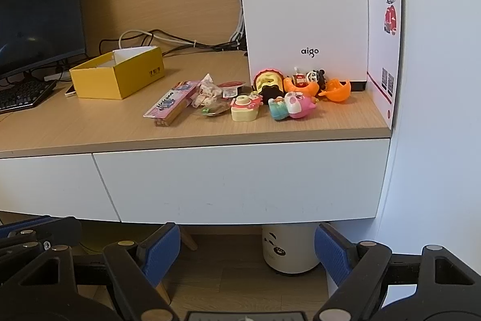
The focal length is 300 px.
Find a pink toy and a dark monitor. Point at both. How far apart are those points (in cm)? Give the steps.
Pink toy: pixel (298, 104), depth ~ 41.7 cm
Dark monitor: pixel (20, 20), depth ~ 72.4 cm
Offset across the image ~ 93.0 cm
Depth offset = 72.4 - 41.7 = 30.7 cm
Total distance = sqrt(offset across the image**2 + depth offset**2) = sqrt(93.0**2 + 30.7**2) = 97.9 cm
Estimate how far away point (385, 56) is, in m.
0.379
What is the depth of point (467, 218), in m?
0.210
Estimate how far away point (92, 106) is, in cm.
59.7
